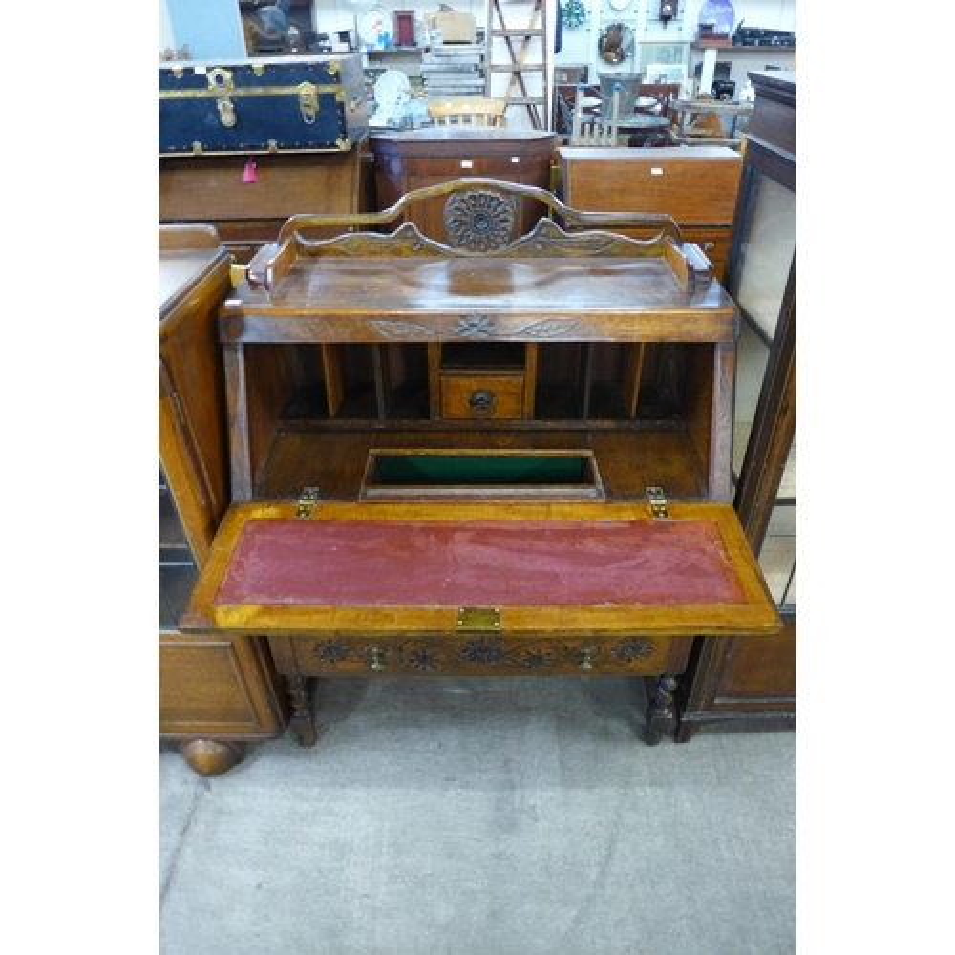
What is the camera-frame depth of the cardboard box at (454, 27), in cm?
472.3
